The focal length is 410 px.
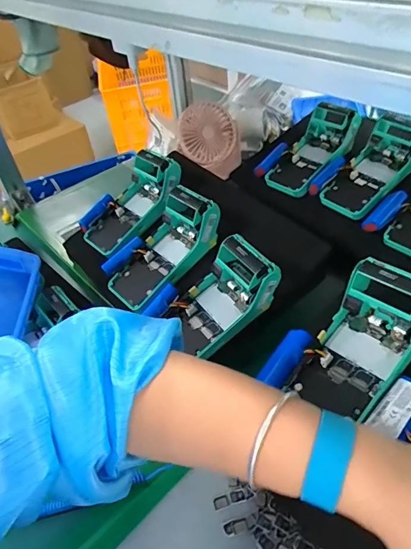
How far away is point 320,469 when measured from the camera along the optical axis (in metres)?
0.236

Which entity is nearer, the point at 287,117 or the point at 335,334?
the point at 335,334

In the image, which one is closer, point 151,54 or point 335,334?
point 335,334

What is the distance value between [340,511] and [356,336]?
198 mm

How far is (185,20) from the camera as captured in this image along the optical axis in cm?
24.7

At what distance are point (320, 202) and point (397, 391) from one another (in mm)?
357

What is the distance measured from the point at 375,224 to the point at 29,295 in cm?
46.9

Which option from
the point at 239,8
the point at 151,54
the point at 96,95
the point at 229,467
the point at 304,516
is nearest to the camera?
the point at 239,8

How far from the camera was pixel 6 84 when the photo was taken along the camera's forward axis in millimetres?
1383

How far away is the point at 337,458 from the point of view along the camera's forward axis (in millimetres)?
235

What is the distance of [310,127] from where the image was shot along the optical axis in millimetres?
682

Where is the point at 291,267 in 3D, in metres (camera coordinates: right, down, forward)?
(0.108, -0.009, 0.506)

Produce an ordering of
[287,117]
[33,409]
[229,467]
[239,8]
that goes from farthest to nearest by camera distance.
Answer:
[287,117] → [229,467] → [33,409] → [239,8]

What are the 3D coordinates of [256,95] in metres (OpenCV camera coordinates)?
(0.116, -0.403, 0.920)

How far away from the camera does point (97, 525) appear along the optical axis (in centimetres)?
38.7

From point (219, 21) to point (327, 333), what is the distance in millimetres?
293

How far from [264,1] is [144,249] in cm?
38.1

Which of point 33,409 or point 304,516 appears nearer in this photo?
point 33,409

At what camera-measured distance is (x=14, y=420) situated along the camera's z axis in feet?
0.750

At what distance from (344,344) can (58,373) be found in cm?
27.4

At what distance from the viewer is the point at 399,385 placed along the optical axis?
0.356 metres

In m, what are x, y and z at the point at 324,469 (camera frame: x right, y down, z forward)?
(0.069, 0.114, 0.235)

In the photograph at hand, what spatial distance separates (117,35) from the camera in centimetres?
30.2
